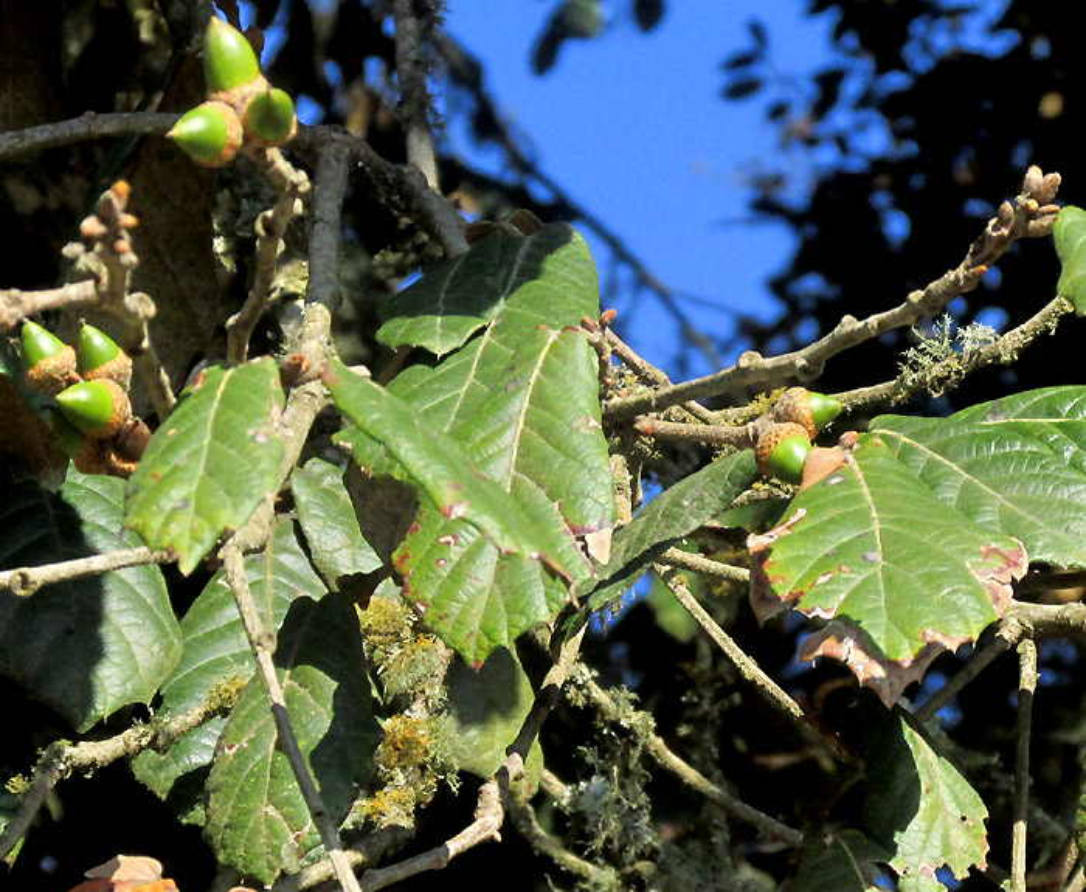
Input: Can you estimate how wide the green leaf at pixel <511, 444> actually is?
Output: 6.1 centimetres
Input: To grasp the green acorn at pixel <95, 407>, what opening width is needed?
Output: 1.2 centimetres
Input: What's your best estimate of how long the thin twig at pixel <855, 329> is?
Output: 10.5 centimetres
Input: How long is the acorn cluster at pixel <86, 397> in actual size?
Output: 3.9 centimetres
